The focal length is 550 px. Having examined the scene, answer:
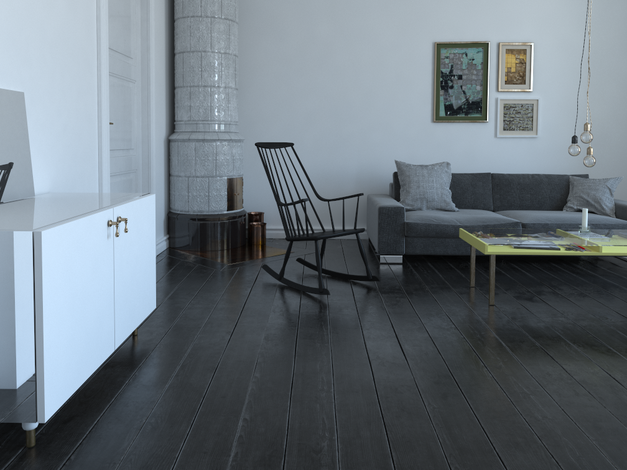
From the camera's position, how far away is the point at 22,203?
6325mm

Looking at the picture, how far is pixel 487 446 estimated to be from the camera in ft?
6.35

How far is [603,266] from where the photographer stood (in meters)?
4.59

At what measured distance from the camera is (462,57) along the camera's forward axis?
5.41m

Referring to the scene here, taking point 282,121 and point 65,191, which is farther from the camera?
point 282,121

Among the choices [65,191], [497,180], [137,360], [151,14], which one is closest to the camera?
[137,360]

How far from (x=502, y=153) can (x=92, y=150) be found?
399 centimetres

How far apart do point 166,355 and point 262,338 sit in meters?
0.49

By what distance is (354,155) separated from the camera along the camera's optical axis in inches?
220

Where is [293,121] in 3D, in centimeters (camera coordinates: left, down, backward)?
(21, -116, -554)

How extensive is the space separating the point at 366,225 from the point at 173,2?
2925mm

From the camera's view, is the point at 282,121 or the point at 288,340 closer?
the point at 288,340

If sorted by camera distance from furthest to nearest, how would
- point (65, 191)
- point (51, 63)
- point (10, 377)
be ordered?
point (65, 191)
point (51, 63)
point (10, 377)

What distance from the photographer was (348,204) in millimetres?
5679

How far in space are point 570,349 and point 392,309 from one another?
3.29 ft

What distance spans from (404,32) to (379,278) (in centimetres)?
271

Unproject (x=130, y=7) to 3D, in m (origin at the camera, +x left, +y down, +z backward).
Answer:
(1.43, -1.77, -4.09)

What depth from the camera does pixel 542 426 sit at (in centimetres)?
206

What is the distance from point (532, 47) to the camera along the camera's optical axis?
211 inches

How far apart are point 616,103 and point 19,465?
19.1 feet

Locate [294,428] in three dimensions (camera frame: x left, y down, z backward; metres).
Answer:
(0.07, 0.68, -2.03)

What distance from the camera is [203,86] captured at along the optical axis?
192 inches

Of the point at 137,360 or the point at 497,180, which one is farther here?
the point at 497,180
